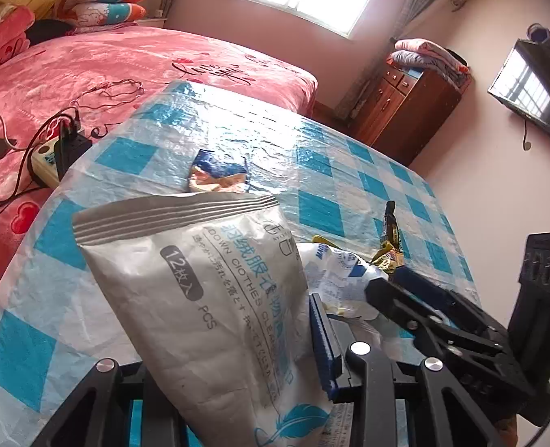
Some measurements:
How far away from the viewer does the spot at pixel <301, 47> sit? 2.022 meters
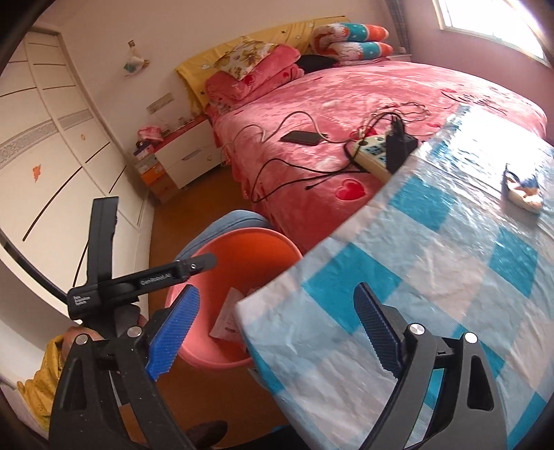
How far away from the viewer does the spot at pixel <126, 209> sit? 1.305 meters
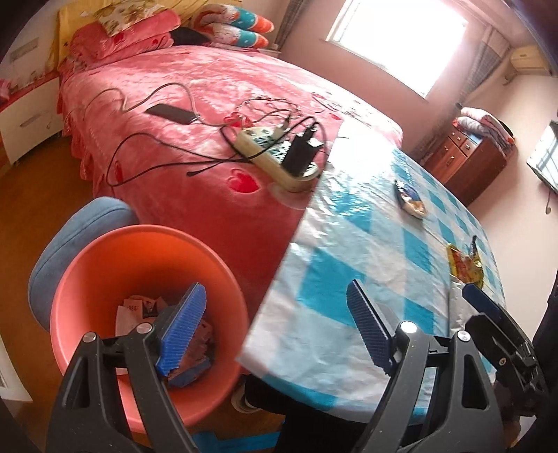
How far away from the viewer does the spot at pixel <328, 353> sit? 0.129 meters
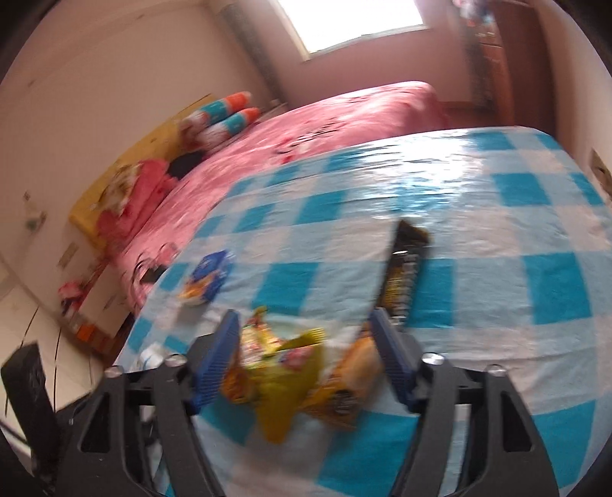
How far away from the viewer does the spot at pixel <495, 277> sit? 0.123 meters
